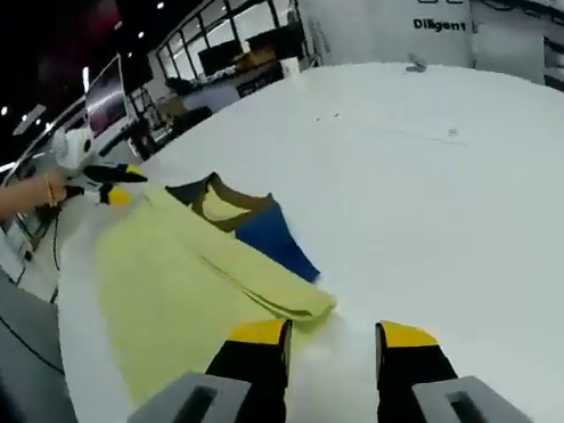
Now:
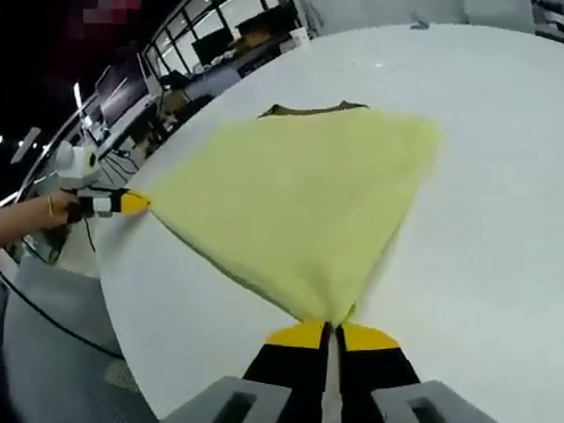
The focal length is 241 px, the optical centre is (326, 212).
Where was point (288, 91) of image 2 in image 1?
[242, 148]
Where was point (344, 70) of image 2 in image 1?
[307, 126]
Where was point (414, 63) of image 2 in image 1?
[387, 127]
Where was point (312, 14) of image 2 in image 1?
[319, 38]
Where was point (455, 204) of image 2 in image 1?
[328, 401]
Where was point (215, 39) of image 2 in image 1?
[224, 50]
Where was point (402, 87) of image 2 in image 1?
[354, 171]
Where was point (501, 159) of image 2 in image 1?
hidden
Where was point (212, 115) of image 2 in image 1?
[175, 156]
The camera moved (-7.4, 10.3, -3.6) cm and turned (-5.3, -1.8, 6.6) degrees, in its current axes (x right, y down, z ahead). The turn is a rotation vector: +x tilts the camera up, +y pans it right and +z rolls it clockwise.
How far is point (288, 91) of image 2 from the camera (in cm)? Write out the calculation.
Same point in image 1: (242, 148)
Lens distortion: too large to triangulate
Depth ≈ 42.0 cm
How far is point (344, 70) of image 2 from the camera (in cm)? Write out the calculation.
Same point in image 1: (307, 126)
Lens distortion: too large to triangulate
Depth ≈ 41.7 cm
